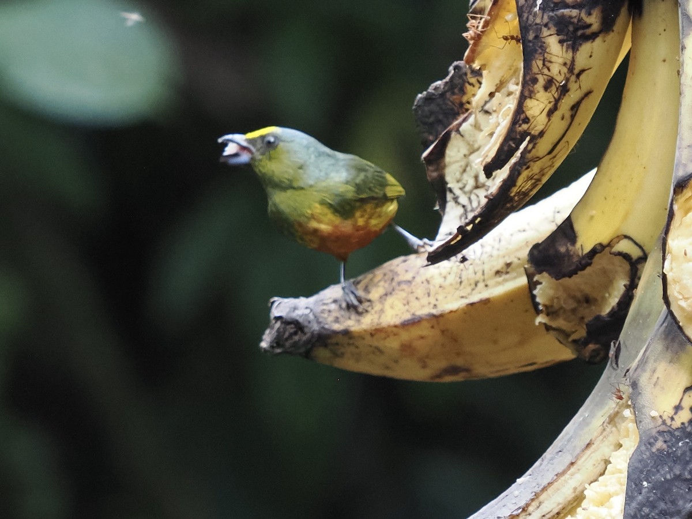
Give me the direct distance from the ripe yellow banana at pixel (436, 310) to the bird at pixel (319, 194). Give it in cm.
Approximately 13.4 centimeters.
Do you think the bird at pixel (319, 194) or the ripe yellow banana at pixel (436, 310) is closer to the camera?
The ripe yellow banana.
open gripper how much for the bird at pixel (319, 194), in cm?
Approximately 5.1 centimeters.
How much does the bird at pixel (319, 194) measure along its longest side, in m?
Approximately 0.113 meters.
